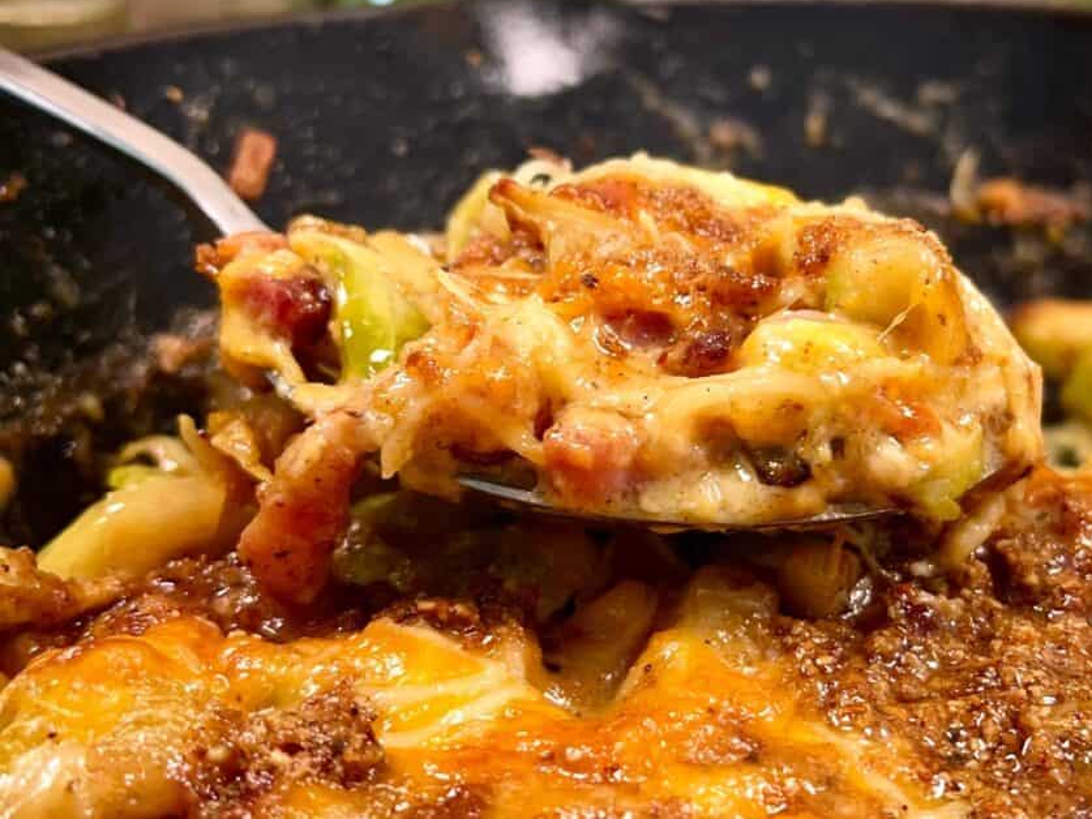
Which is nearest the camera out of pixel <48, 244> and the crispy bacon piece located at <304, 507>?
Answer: The crispy bacon piece located at <304, 507>
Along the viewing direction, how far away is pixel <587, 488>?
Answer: ~18.9cm
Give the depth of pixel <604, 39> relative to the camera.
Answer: ~29.3cm
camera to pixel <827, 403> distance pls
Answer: ~19.1cm
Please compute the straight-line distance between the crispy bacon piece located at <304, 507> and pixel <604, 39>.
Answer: ~12.2cm
